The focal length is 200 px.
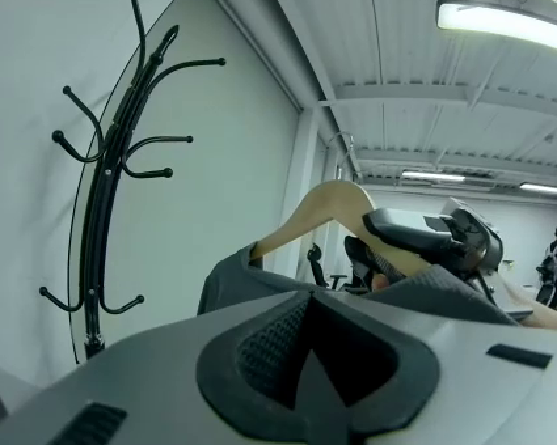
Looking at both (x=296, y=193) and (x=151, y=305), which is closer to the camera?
(x=151, y=305)

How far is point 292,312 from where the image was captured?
0.302 feet

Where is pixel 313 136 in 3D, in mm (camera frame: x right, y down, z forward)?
(370, -934, 1991)

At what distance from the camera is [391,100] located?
5.156 feet

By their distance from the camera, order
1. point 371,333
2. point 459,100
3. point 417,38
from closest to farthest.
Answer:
point 371,333
point 417,38
point 459,100

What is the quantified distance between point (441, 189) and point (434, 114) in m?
2.234

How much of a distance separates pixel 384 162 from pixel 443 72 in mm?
2044

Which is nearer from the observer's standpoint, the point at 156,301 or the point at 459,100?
the point at 156,301

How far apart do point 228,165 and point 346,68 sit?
1548 millimetres

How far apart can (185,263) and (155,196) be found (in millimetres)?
399

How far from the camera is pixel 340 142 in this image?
281.9 centimetres

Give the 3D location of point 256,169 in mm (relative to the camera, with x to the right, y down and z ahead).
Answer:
(-178, -408, 1498)

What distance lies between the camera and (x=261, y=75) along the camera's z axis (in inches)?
51.75

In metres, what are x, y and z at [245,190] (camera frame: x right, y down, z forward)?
(-0.241, -0.231, 1.431)

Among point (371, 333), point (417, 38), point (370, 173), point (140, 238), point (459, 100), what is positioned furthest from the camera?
point (370, 173)

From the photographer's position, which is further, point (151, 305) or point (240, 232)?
point (240, 232)

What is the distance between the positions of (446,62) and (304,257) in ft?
8.553

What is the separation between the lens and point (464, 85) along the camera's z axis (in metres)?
1.156

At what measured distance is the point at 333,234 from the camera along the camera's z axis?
312.2 centimetres

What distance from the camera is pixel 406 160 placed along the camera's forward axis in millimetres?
2867

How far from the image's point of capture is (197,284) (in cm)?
115.3

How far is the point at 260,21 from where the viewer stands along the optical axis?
94.5 cm

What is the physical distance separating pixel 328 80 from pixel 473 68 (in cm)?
142.2
